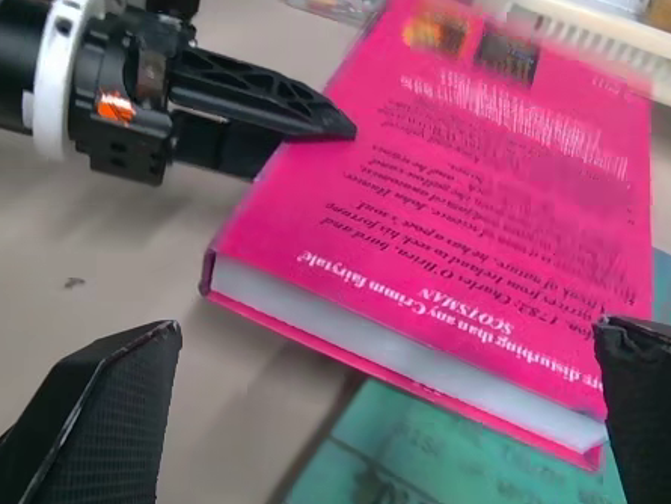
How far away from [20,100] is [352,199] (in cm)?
12.3

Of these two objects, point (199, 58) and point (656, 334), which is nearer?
point (656, 334)

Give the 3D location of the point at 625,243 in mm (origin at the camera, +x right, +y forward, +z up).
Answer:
(113, 233, 3)

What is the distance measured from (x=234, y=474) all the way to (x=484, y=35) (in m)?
0.26

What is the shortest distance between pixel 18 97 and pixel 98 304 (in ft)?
0.27

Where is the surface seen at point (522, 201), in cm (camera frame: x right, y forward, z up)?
(7.3, 23.4, 2.0)

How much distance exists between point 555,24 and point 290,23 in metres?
0.21

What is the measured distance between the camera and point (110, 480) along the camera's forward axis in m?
0.07

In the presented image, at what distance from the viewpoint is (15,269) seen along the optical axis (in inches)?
9.52

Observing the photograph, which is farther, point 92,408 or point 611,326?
point 611,326

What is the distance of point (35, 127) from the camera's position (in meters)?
0.21

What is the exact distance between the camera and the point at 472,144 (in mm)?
251

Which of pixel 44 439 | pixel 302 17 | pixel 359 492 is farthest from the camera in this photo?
pixel 302 17

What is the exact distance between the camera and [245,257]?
18.9 centimetres

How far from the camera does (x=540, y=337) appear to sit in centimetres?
19.3

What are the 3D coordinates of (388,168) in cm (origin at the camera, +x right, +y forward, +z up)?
(2.0, 23.0, 3.2)

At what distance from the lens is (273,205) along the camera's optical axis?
0.677 ft

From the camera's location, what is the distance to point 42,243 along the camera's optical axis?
0.839ft

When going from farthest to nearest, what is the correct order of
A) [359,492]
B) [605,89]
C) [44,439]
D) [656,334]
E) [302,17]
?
[302,17] > [605,89] > [359,492] > [656,334] > [44,439]

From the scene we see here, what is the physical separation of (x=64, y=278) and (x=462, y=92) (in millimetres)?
194

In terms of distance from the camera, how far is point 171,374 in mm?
97

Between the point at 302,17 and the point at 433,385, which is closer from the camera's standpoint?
the point at 433,385

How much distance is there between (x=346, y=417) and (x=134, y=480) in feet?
0.41
